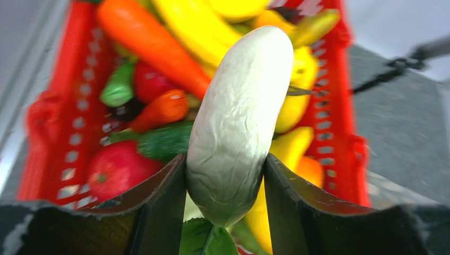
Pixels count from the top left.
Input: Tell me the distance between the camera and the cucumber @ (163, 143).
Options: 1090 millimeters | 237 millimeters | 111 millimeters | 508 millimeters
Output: 237 millimeters
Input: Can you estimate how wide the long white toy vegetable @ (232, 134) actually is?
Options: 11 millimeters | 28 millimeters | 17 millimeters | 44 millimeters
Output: 44 millimeters
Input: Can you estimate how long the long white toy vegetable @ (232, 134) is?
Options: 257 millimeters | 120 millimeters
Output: 120 millimeters
